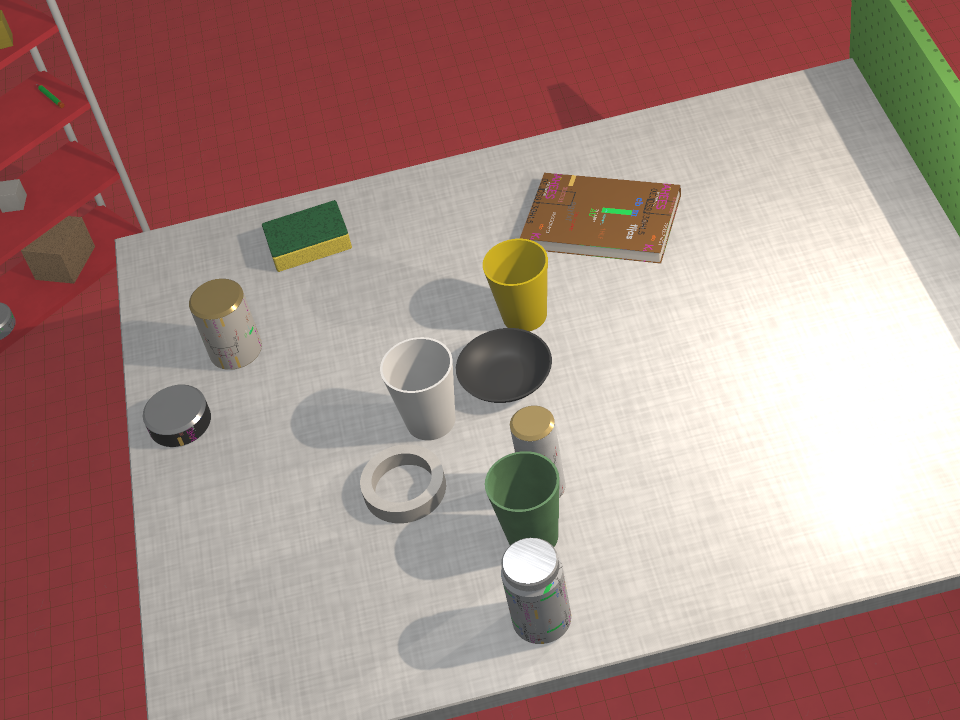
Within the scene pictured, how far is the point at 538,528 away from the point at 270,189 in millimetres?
1743

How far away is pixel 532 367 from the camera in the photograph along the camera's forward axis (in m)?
2.098

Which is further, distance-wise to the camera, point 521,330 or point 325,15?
point 325,15

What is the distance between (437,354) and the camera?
6.632ft

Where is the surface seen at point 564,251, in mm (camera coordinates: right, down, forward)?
(118, -152, 2235)

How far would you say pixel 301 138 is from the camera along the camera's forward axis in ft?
11.541

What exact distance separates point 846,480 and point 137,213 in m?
1.852

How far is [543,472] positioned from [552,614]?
0.180 meters

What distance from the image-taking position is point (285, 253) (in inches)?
89.35

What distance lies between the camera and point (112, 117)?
12.020 ft

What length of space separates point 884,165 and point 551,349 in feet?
1.841

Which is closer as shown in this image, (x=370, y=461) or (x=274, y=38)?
(x=370, y=461)

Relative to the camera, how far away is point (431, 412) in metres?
1.997

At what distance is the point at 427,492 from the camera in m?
1.964

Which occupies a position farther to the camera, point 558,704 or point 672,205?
point 558,704

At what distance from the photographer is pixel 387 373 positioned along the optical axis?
2008 mm

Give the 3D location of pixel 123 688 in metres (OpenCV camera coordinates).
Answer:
(-0.591, 0.544, 2.648)
